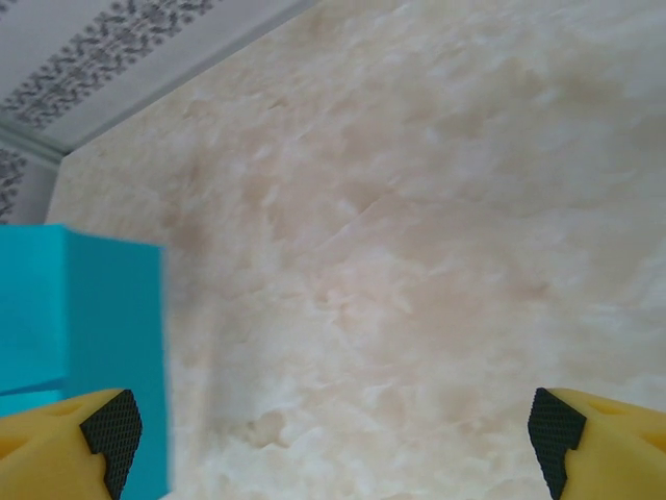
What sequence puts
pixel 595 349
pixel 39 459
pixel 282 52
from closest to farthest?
pixel 39 459 → pixel 595 349 → pixel 282 52

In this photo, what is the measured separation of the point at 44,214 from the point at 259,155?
0.54 meters

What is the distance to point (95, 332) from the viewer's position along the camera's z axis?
26.5 centimetres

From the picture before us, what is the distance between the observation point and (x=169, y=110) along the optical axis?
1.815 feet

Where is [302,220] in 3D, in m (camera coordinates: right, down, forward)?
(-0.027, -0.030, 0.358)

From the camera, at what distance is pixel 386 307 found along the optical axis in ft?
0.95

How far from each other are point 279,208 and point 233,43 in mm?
274

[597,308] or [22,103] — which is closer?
[597,308]

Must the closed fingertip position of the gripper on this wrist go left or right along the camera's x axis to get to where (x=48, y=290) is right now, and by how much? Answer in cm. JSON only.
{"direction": "left", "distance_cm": 17.6}

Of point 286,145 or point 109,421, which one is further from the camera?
point 286,145

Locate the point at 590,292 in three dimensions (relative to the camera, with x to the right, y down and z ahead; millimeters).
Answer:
(142, 21, 224)

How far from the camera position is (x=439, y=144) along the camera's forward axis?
305 millimetres

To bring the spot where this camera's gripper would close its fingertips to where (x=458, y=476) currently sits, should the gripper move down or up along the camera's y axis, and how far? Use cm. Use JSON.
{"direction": "down", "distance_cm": 9.2}

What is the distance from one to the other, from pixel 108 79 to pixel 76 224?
0.22 m

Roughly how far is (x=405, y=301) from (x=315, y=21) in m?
0.32

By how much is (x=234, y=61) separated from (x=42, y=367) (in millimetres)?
401

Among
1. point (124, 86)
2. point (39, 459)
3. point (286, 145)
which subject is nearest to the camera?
point (39, 459)

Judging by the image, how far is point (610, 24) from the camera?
0.854 ft

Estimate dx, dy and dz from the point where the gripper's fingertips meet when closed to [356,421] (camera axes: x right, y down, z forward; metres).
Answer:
(0.015, 0.078, 0.184)

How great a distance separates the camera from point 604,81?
0.827ft

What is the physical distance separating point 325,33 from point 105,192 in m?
0.39

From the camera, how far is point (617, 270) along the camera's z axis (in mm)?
220

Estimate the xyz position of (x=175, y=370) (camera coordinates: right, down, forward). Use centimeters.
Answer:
(-15.2, 11.2, 39.3)

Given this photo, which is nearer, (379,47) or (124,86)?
(379,47)

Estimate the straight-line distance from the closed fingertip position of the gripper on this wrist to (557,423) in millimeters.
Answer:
47

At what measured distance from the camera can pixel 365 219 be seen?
322mm

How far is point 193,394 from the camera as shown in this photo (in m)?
0.37
